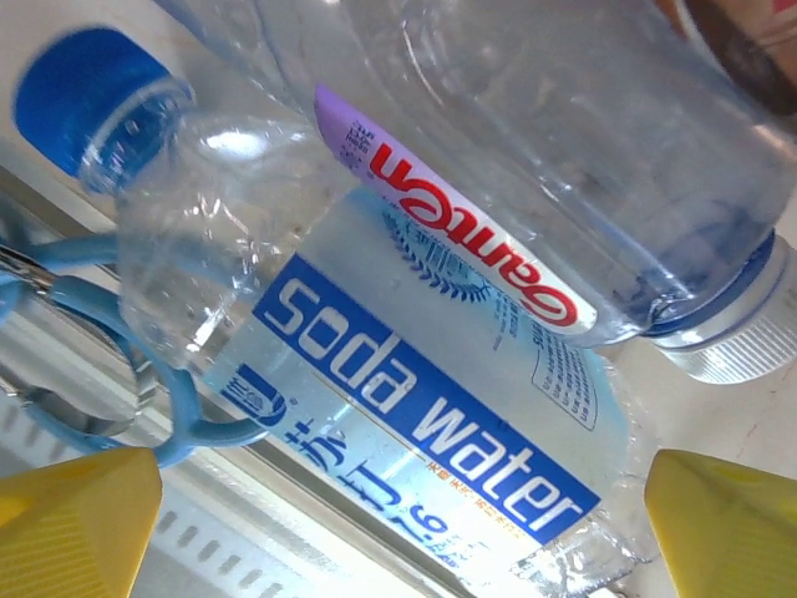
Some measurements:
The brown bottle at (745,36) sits 9.3 centimetres from the gripper's fingertips.
